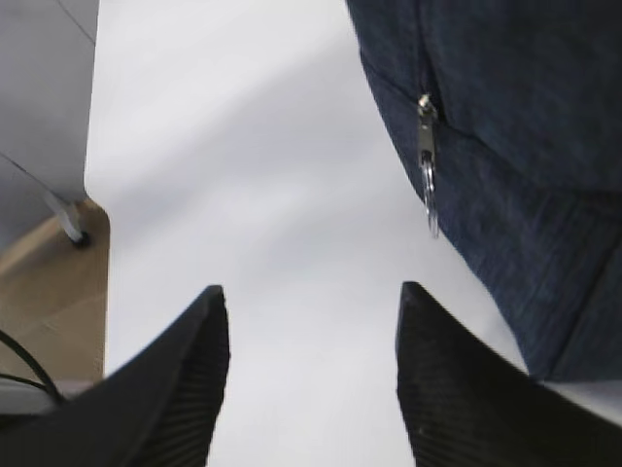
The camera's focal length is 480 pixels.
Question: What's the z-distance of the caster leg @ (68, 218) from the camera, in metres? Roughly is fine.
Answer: 1.51m

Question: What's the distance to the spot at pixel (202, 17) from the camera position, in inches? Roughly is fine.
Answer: 18in

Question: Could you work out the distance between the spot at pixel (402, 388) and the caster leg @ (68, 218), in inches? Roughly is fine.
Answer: 63in

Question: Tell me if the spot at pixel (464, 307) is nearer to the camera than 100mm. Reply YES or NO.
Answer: NO

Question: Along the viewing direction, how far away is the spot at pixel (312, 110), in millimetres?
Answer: 315mm

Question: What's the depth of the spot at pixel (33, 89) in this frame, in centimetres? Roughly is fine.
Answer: 122cm

